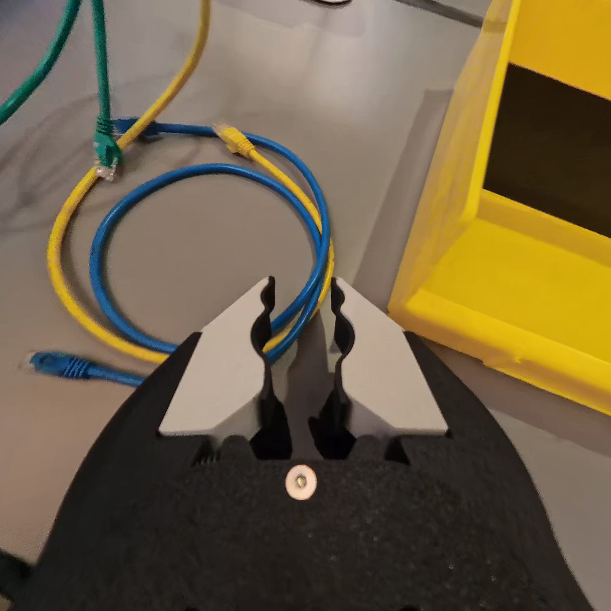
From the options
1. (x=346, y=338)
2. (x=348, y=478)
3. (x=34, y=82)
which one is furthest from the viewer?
(x=34, y=82)

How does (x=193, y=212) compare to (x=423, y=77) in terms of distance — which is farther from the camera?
(x=423, y=77)

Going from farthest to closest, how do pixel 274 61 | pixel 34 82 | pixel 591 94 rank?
pixel 274 61, pixel 34 82, pixel 591 94

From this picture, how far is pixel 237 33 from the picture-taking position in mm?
266

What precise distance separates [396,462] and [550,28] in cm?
35.0

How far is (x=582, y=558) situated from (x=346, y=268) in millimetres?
212

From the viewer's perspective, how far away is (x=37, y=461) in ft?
0.447

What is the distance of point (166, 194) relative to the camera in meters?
0.196

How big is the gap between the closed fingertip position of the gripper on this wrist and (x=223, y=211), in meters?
0.094

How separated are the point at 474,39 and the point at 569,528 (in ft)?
1.517

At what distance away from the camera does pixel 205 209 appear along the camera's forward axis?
195 mm

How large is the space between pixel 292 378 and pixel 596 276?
24.8 centimetres

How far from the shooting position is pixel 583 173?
0.176 meters

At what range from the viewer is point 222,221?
7.61 inches

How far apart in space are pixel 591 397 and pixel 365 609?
0.557ft

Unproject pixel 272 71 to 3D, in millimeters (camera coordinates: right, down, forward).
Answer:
(-33, -230, 251)

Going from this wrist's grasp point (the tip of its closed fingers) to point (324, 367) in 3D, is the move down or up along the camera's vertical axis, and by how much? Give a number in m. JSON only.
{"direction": "down", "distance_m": 0.055}

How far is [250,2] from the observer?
0.284 meters

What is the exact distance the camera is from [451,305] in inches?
5.11

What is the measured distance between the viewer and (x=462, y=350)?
0.145 meters

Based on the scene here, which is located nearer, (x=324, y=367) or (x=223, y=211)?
(x=324, y=367)

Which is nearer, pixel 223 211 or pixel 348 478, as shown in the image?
pixel 348 478

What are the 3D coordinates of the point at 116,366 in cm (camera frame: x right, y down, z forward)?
(-11.4, 3.7, 15.4)

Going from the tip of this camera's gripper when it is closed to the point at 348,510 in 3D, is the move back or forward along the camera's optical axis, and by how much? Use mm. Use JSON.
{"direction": "back", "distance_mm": 106}

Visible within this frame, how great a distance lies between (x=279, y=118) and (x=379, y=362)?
245mm

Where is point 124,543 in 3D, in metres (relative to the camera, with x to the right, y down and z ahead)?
(-0.030, 0.039, 0.042)

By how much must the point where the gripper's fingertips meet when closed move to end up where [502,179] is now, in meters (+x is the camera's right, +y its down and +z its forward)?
(0.156, -0.085, 0.050)
